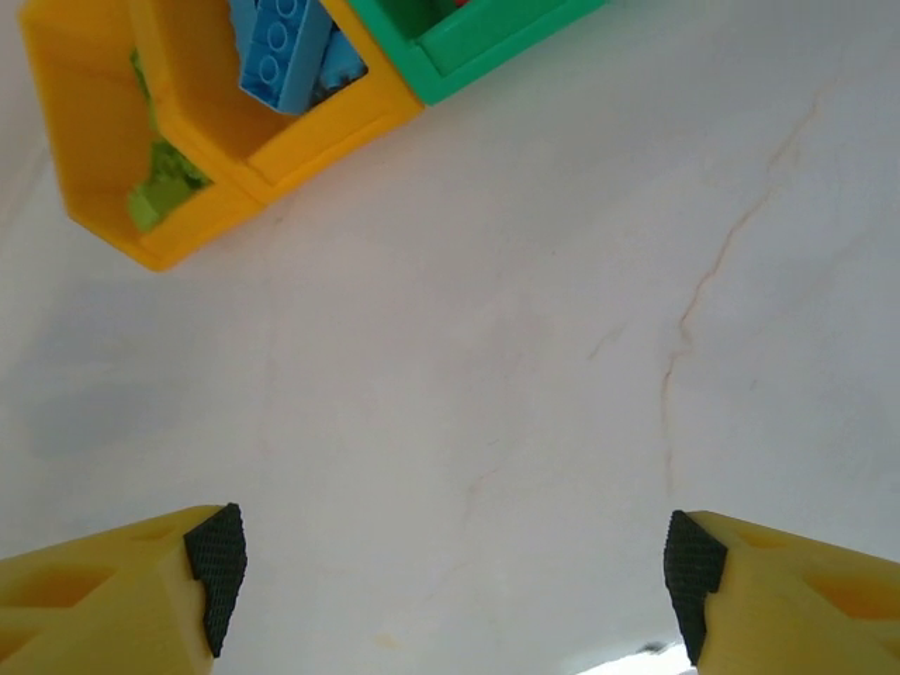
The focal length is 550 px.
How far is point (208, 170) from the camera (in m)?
0.308
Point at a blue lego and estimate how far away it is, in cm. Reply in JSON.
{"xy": [291, 28], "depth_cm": 26.8}
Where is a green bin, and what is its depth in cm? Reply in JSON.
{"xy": [442, 48], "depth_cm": 24.2}
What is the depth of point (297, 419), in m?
0.368
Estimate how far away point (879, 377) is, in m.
0.208
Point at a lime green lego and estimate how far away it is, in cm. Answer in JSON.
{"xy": [176, 179], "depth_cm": 35.9}
